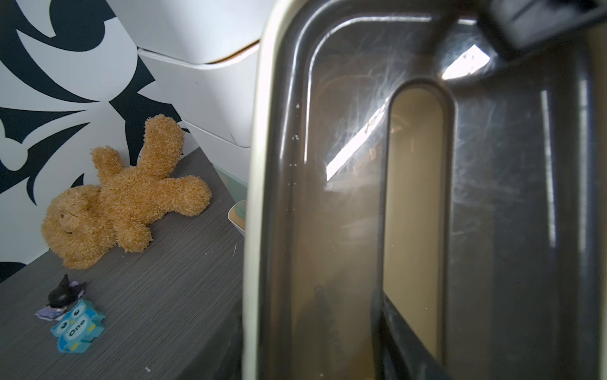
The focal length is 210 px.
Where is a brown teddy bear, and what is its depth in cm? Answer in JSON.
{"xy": [95, 217], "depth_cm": 39.5}
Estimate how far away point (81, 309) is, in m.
0.35
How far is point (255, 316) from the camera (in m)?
0.07
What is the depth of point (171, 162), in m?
0.45
